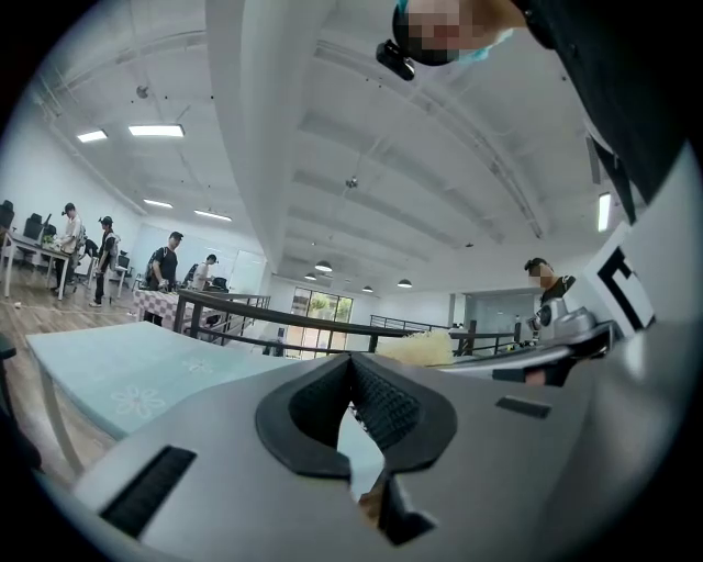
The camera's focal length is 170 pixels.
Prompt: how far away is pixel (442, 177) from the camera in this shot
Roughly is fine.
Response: Close to 2.5 meters.

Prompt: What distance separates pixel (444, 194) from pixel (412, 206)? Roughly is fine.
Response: Best guess: 0.9 meters.

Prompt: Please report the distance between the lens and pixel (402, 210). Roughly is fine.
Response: Looks like 3.8 meters.

